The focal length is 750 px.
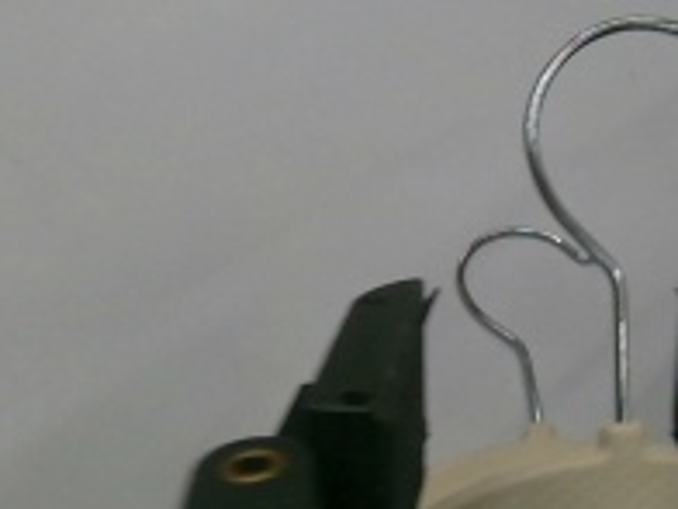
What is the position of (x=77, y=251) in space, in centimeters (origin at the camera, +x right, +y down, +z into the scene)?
(-7.9, -0.1, 25.2)

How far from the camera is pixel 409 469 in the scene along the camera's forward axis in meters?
0.083

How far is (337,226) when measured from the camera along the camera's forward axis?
0.260 m

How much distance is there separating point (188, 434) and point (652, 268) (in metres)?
0.160

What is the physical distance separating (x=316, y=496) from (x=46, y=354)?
0.582 ft

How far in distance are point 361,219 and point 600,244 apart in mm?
85

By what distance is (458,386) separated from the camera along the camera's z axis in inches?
8.64

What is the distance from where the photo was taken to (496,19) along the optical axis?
0.344 metres

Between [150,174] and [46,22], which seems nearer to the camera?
[150,174]

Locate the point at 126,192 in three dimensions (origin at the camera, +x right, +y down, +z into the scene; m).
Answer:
(-0.069, -0.020, 0.269)

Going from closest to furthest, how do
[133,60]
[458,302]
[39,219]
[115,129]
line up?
1. [458,302]
2. [39,219]
3. [115,129]
4. [133,60]

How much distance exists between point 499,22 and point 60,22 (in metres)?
0.183

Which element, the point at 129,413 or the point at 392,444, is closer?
the point at 392,444

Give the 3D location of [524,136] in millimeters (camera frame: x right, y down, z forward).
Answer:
(73, -47, 292)

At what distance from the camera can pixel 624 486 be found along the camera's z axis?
0.375 feet

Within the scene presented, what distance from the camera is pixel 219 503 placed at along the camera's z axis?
67 millimetres

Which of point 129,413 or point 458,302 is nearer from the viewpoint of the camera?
point 129,413

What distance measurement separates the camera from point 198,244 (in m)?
0.255

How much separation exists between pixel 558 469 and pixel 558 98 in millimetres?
225

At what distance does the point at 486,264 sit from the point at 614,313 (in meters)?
0.046

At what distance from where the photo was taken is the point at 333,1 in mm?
345

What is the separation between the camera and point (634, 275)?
247 millimetres

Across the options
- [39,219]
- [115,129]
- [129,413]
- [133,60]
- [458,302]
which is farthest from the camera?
[133,60]
